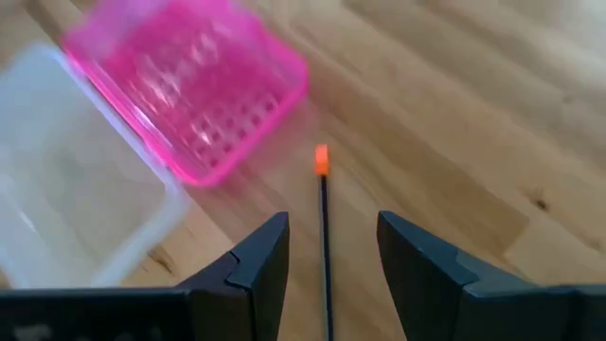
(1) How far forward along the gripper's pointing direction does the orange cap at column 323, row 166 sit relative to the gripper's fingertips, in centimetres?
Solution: Approximately 13.6 centimetres
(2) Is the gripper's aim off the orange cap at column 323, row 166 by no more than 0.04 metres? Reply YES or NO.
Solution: YES
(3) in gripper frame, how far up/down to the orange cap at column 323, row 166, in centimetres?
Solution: Down: 2.6 centimetres
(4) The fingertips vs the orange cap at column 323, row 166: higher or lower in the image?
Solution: Lower
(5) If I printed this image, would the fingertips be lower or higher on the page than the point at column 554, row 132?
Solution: Lower
